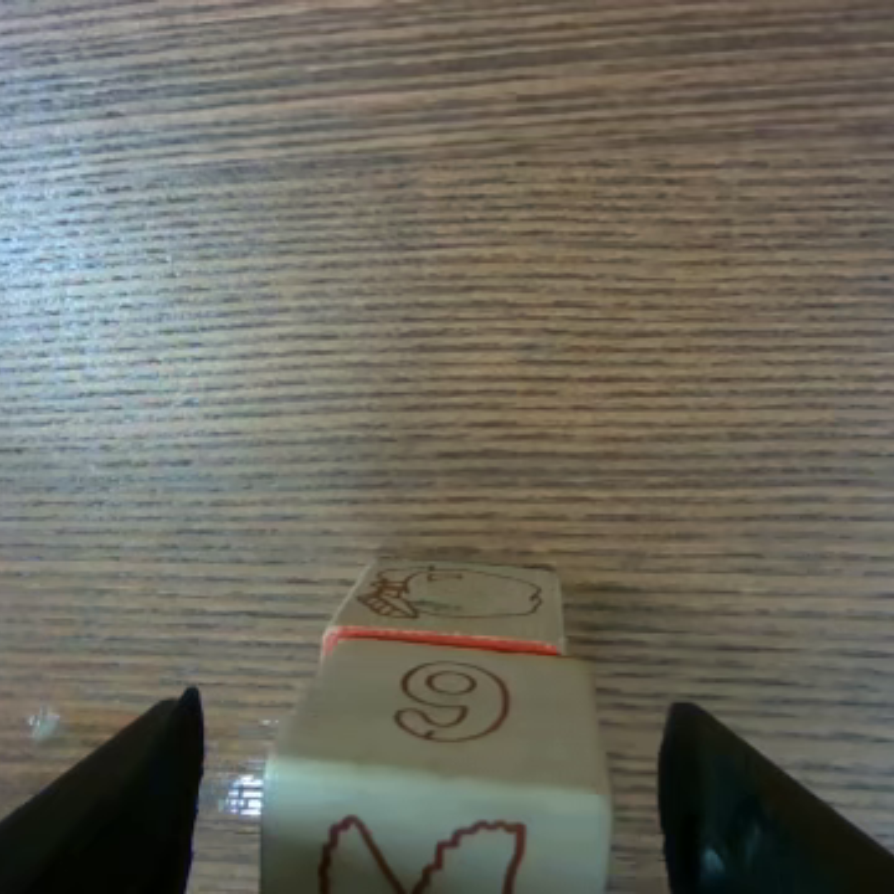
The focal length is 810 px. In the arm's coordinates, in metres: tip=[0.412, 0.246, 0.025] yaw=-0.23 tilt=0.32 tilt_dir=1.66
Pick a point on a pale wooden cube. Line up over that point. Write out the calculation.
Pale wooden cube: at (433, 768)
Where the gripper would land: (428, 740)
Gap right in the image ~ 0.003 m
Gap up in the image ~ 0.010 m, ignoring height (the point only appears below the landing spot because of the viewpoint)
Image right, in the arm's axes = (cos(yaw), sin(yaw)) = (cos(-0.23), sin(-0.23)) = (0.974, -0.228)
Image up, in the arm's axes = (-sin(yaw), cos(yaw)) = (0.228, 0.974)
Move = gap right * image right + gap up * image up = 0.003 * (0.974, -0.228) + 0.010 * (0.228, 0.974) = (0.005, 0.009) m
Goal = tip + move = (0.412, 0.246) + (0.005, 0.009) = (0.417, 0.255) m
Length of the move = sqrt(0.005**2 + 0.009**2) = 0.010 m
Lined up before moving (within 0.02 m)? 0.010 < 0.02, so yes
